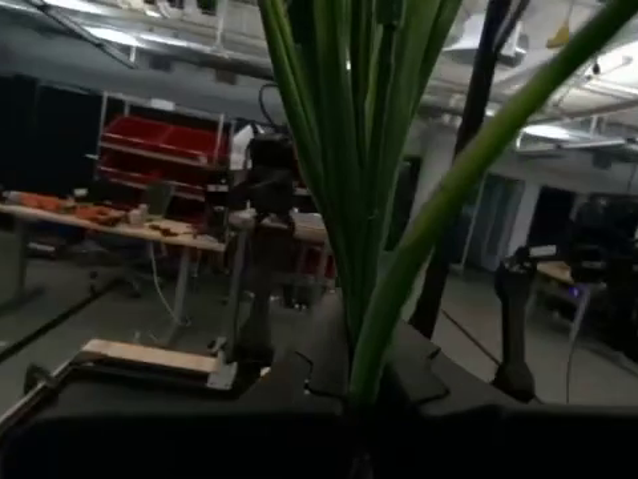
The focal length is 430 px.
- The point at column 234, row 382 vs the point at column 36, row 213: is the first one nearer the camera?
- Yes
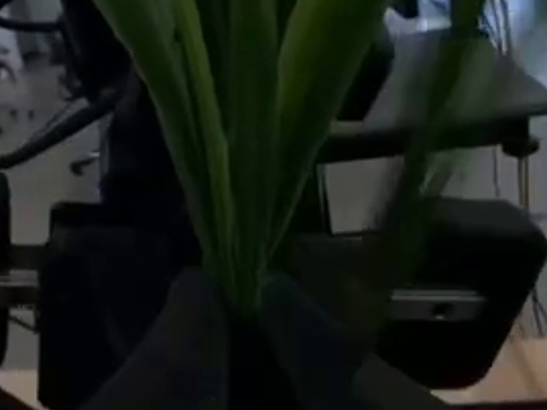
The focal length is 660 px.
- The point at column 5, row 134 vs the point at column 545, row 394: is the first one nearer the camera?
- No
